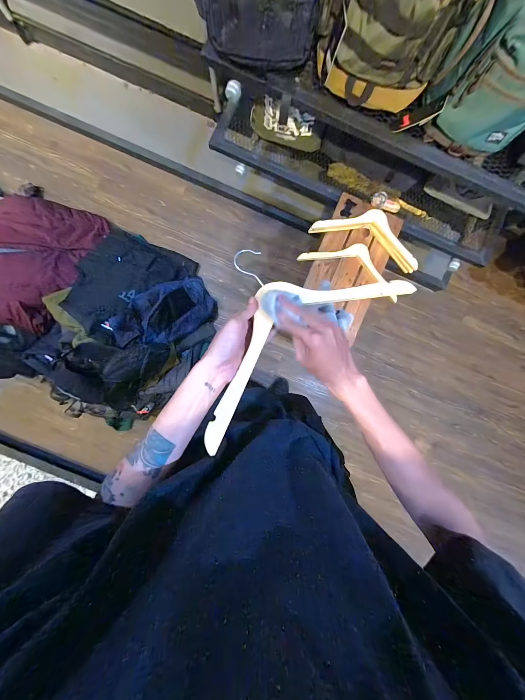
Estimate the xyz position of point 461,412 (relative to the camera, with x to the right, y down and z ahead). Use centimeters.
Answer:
(122.0, 38.5, 152.7)

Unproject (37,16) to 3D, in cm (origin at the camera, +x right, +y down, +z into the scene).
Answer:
(-113.0, -167.6, 125.1)

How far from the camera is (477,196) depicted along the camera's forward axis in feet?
3.17

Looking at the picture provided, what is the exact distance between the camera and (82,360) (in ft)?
3.72

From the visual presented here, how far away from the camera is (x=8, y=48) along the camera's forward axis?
1373 mm

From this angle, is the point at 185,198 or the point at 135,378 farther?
the point at 185,198

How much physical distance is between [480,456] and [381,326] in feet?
3.30

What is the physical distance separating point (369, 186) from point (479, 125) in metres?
0.41

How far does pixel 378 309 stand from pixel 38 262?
68.31 inches

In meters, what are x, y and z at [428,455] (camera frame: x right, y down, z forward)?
(0.982, 0.626, 1.472)

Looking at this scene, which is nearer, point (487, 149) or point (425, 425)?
point (487, 149)

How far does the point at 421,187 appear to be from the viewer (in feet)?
3.41

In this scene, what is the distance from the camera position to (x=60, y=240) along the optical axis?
1179 millimetres

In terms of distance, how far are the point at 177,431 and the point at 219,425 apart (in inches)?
2.33

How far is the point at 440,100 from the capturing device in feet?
2.06

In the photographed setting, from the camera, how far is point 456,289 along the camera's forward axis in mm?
1505

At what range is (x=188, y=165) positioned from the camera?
64.08 inches

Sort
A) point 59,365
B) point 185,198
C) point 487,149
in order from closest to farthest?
point 487,149 → point 59,365 → point 185,198

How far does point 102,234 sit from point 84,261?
18.7 cm

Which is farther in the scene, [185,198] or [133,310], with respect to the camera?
[185,198]

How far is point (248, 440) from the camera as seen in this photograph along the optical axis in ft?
1.36

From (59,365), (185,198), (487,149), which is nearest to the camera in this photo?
(487,149)

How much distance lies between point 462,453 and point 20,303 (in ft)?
8.02
